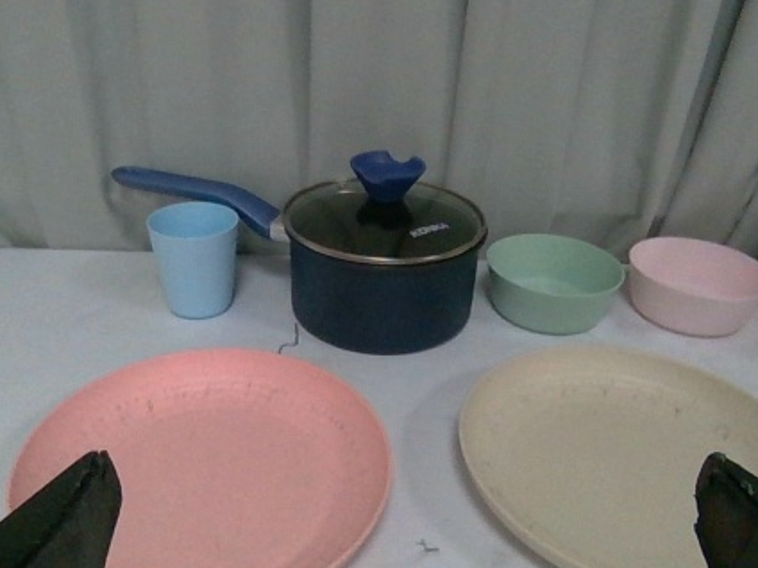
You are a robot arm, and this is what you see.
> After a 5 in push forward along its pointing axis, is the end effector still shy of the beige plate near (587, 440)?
yep
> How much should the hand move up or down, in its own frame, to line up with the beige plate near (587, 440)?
down 9.9 in
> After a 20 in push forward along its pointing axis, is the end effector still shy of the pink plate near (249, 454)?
nope
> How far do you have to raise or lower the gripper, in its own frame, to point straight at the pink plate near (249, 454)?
down 9.8 in
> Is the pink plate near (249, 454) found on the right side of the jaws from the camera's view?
nope
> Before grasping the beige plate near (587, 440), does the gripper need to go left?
nope
